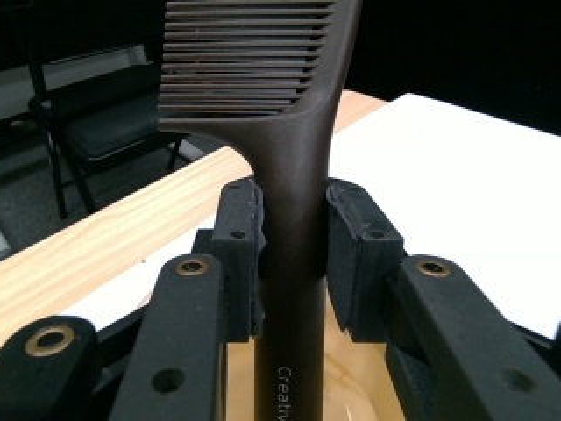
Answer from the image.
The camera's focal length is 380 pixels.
Next, the distance between point <205, 34> and point <274, 234>.
A) 2.2 inches B) 4.5 inches C) 9.4 inches D) 19.7 inches
Answer:
A
At what distance from the camera does the dark brown comb at <291, 158> appear?
A) 2.0 inches B) 7.3 inches C) 3.8 inches
Answer:
C
How much distance separates the camera from point <205, 34>?
A) 6.0 inches B) 2.4 inches C) 3.8 inches D) 9.4 inches
Answer:
C
